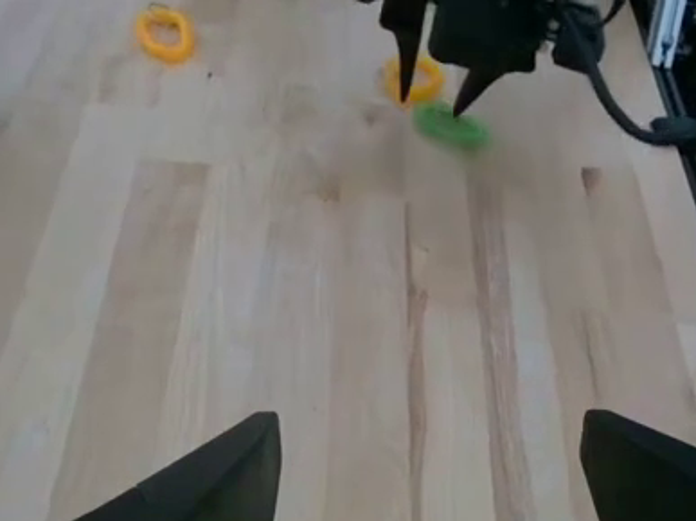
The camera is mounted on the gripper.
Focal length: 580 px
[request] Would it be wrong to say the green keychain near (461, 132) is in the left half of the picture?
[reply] yes
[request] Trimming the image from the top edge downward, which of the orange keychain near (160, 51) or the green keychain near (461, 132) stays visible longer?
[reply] the green keychain
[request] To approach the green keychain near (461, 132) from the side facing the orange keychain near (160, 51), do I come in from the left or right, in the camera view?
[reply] left
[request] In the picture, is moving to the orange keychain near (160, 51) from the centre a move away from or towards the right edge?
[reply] away from
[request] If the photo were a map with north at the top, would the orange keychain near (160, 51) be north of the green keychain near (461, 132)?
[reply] yes
